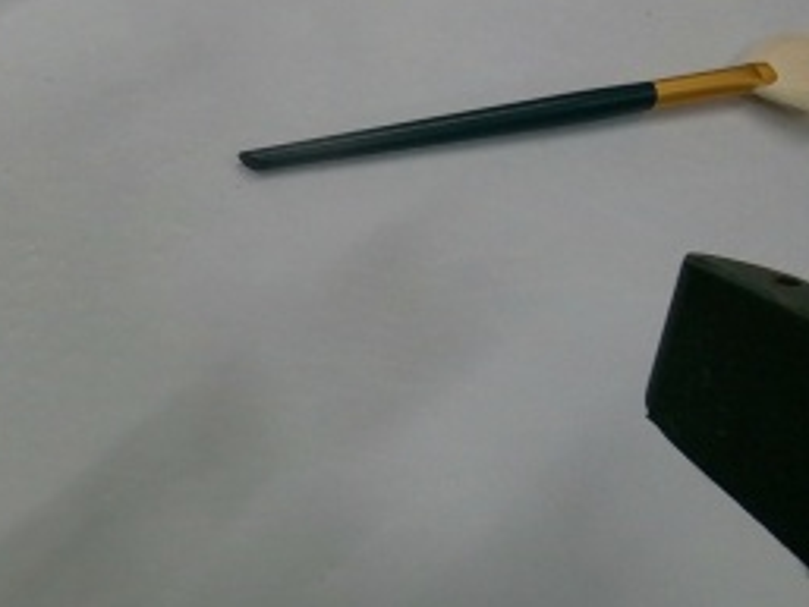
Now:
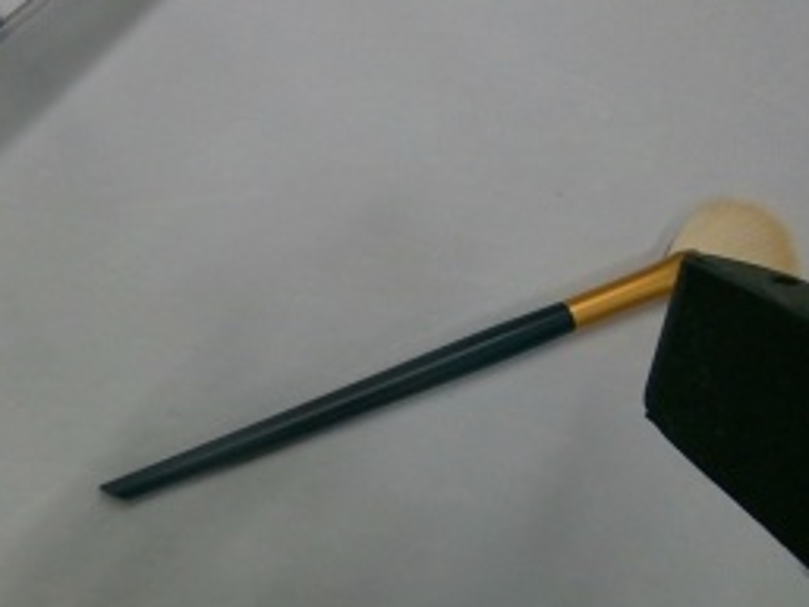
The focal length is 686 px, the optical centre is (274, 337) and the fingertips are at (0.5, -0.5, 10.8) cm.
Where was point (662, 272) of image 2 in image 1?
[736, 72]
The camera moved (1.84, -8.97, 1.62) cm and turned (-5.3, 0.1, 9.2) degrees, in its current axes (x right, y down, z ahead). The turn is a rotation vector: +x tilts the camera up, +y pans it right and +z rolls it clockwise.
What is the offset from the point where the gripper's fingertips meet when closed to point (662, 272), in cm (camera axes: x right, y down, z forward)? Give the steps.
Match in image 1: (736, 72)
Lens distortion: small
With the camera's turn undone = (736, 72) rotated by (5.3, -0.1, -9.2) degrees = (700, -78)
Disparity in y = -78 - 272 = -350 px
Pixels from centre = -78 - 337 = -415 px
Depth = (focal length * move down - pixels from centre * move ahead) / disparity = (686 * (-8.97) - (-415) * 1.62) / (-350) = (-6153.42 - (-672.3)) / (-350) = -5481.12 / (-350) = 15.7 cm
Right of the camera = (x - centre x) * depth / focal length = (662 - 274) * 15.7 / 686 = 8.9 cm
Down from the camera = (y - centre y) * depth / focal length = (272 - 337) * 15.7 / 686 = -1.5 cm
From the fingertips = (right, down, depth) - fingertips = (8.9, -1.5, 15.7) - (0.5, -0.5, 10.8) = (8.4, -1.0, 4.9) cm
Between the fingers? no
